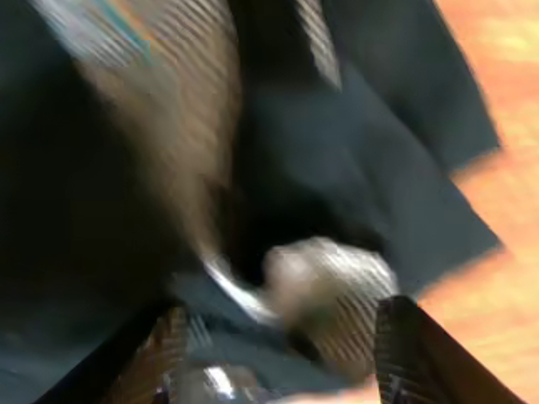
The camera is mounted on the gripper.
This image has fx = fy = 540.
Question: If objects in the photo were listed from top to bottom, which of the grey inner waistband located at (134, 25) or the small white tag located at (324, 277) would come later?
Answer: the small white tag

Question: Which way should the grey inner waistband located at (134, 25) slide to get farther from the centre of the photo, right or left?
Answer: left

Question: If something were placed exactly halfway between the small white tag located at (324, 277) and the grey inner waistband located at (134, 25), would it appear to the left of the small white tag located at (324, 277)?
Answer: yes

